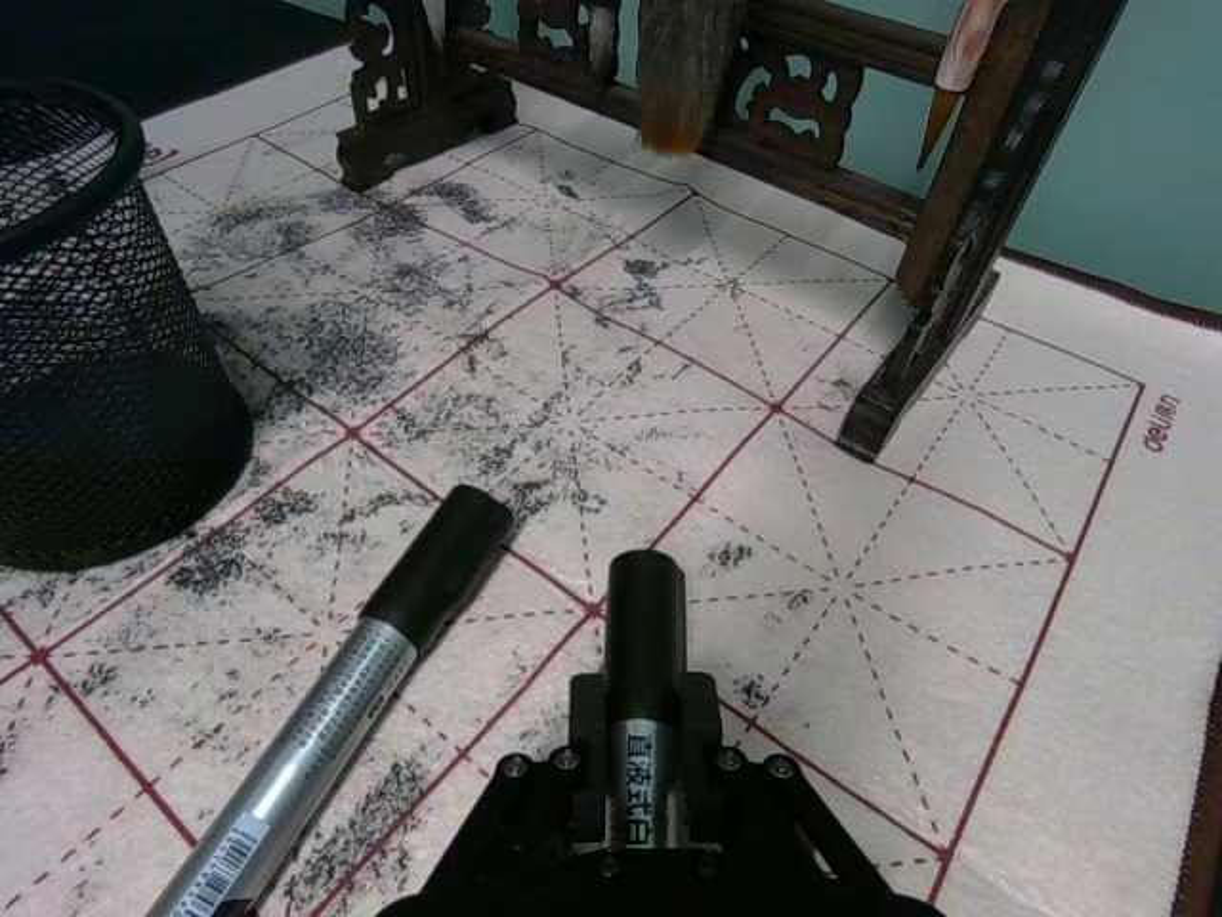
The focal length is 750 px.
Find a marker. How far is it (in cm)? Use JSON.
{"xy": [235, 860], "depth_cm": 14.8}
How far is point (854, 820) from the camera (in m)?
0.171
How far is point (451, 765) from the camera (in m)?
0.176
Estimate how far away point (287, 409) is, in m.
0.247
